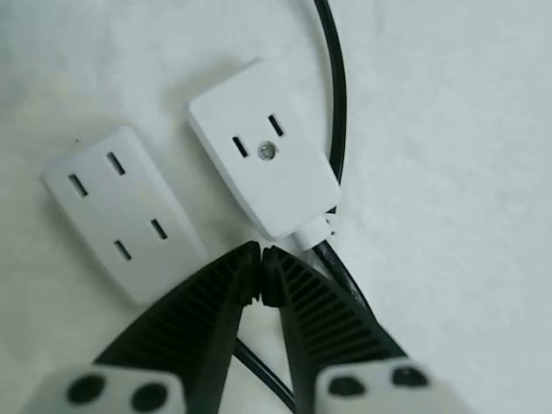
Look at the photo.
Of the spot at pixel (50, 241) and the spot at pixel (439, 355), the camera is farther from the spot at pixel (439, 355).
The distance between the lens and the spot at pixel (481, 191) is six inches.
The camera's distance to the spot at pixel (24, 206) comes out to five inches.
The distance from the camera to the spot at pixel (216, 88) is five inches.
The real-world distance between the spot at pixel (439, 355) and the spot at pixel (481, 191) is approximately three inches.
Measured point to point, the spot at pixel (90, 136) and the spot at pixel (497, 99) are six inches apart.
The distance from the camera to the spot at pixel (90, 136) is six inches.
